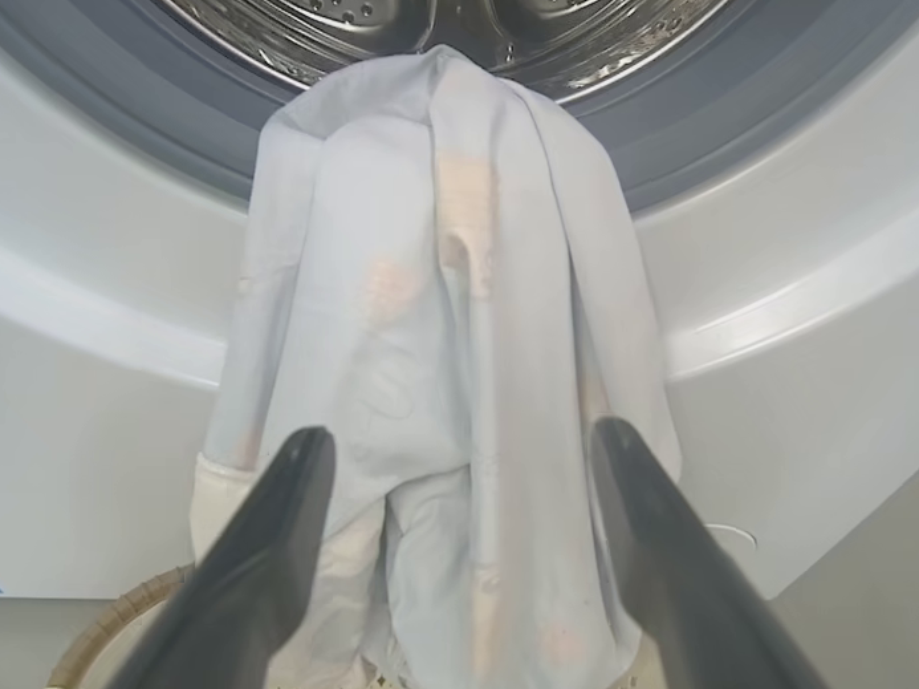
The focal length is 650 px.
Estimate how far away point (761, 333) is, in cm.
26.7
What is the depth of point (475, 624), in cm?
23.4
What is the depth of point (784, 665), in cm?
6.2
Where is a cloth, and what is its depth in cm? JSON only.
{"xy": [443, 333], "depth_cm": 20.8}
